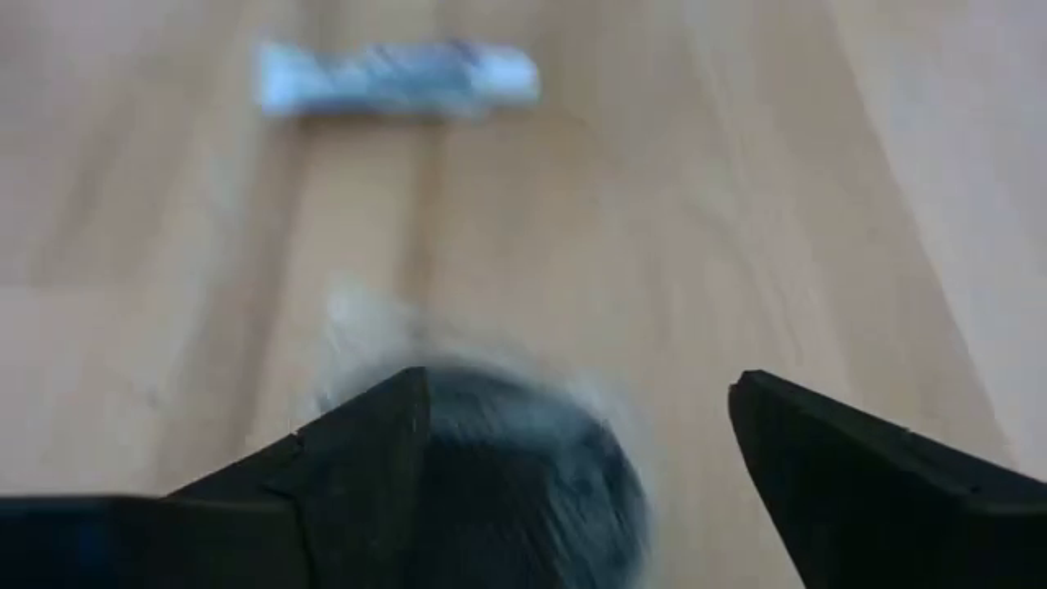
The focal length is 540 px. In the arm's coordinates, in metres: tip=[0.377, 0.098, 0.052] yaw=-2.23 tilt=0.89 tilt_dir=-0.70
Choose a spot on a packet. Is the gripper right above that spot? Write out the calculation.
Packet: pixel (509, 467)
Going straight down, the gripper lands at: (555, 449)
Error right in the picture ≈ -0.013 m
Error up in the picture ≈ -0.005 m
Picture right, in the arm's axes = (cos(yaw), sin(yaw)) = (cos(-2.23), sin(-2.23)) = (-0.612, -0.790)
Picture up, in the arm's axes = (-sin(yaw), cos(yaw)) = (0.790, -0.612)
Move = error right * picture right + error up * picture up = -0.013 * (-0.612, -0.790) + (-0.005) * (0.790, -0.612) = (0.004, 0.013) m
Target = tip + move = (0.377, 0.098) + (0.004, 0.013) = (0.381, 0.111) m
Distance to move = sqrt(0.004^2 + 0.013^2) = 0.014 m
Lined up (within 0.02 m)? 0.014 < 0.02, so yes
